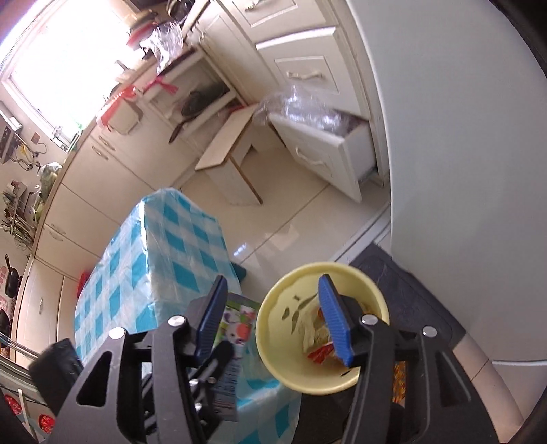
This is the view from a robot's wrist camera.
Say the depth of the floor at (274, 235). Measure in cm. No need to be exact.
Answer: Around 74 centimeters.
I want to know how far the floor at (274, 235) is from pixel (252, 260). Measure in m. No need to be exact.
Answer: Around 0.11 meters.
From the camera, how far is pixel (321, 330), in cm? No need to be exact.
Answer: Around 45 centimeters.
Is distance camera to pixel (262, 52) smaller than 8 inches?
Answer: No.
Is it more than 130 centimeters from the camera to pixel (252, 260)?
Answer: No.
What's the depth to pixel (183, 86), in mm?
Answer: Around 856 millimeters.
